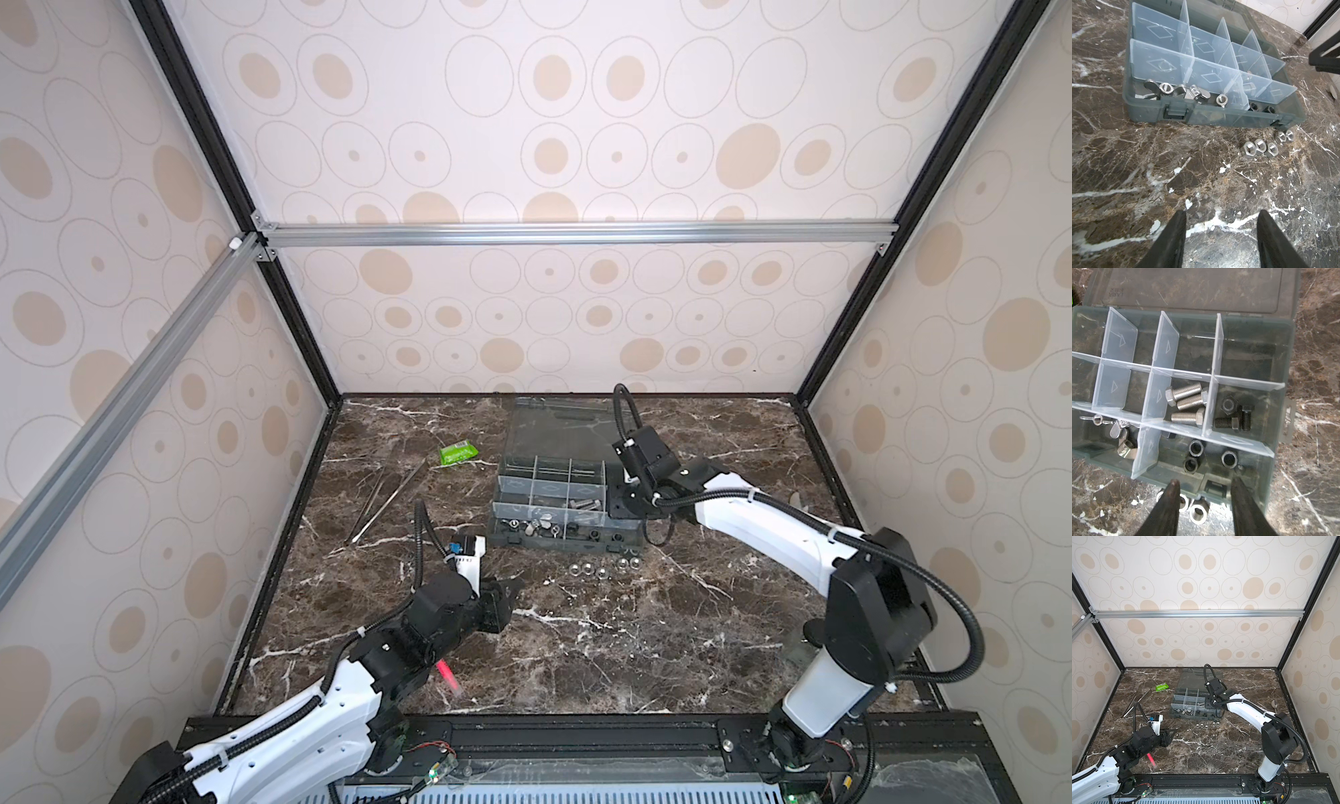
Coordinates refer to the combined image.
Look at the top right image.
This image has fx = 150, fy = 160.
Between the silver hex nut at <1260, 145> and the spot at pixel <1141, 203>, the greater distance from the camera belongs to the silver hex nut at <1260, 145>.
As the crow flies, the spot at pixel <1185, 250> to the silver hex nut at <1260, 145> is 17.8 cm.
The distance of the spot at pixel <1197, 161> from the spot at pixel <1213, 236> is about 8.6 cm.
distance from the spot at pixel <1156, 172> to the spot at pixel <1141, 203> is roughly 3.4 cm
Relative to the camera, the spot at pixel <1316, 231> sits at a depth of 23.6 cm.
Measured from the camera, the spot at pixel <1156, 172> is 18.4 cm away.
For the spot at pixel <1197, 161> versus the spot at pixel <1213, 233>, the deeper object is the spot at pixel <1197, 161>.
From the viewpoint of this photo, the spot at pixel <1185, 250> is 16.3 cm away.
